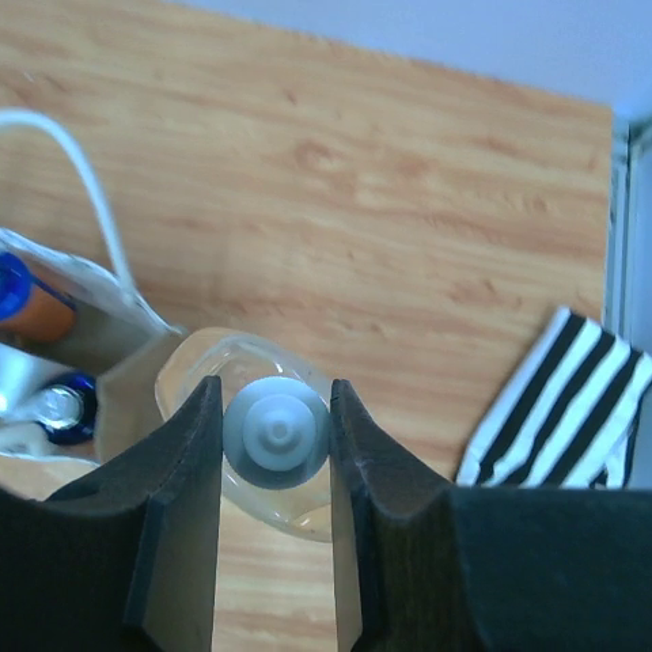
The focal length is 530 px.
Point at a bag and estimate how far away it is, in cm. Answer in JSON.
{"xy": [121, 342], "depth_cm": 52.9}
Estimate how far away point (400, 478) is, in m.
0.079
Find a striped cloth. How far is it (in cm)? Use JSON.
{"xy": [558, 428], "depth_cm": 55.6}
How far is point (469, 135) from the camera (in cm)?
62.5
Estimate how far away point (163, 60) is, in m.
0.591
